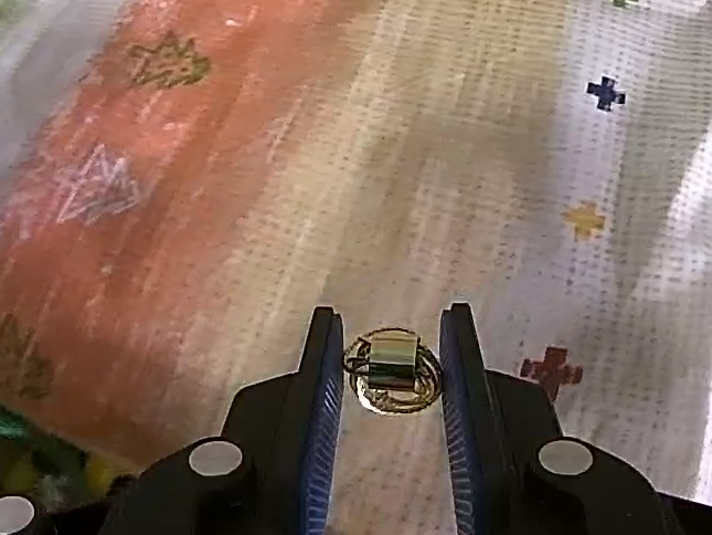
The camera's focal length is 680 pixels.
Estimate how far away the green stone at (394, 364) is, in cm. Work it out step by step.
Physical span: about 1.6 cm
Edges: (394, 328), (394, 415)
Apparent span = 415 - 328 = 87 px
Distance = focal length * physical span / apparent span = 680 * 1.6 / 87 = 12.5 cm
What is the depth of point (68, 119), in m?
0.282
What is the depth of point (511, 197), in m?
0.247
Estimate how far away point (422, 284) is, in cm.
23.2
